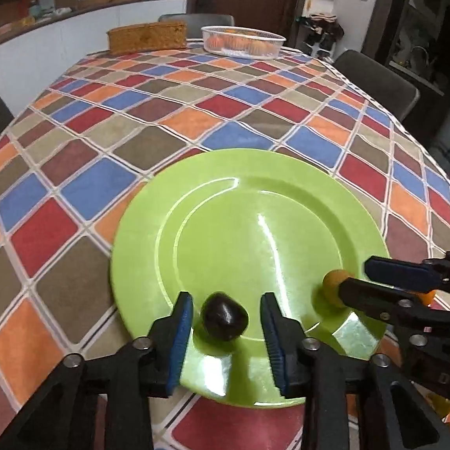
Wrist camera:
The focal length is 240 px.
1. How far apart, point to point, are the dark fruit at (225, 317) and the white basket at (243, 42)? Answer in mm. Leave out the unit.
697
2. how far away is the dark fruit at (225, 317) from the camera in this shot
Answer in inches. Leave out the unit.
4.9
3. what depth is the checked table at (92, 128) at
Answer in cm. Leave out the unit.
27.7
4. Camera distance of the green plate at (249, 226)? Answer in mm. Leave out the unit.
195
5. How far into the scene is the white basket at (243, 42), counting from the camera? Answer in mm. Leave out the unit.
504
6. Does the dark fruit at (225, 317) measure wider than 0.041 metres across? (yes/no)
No
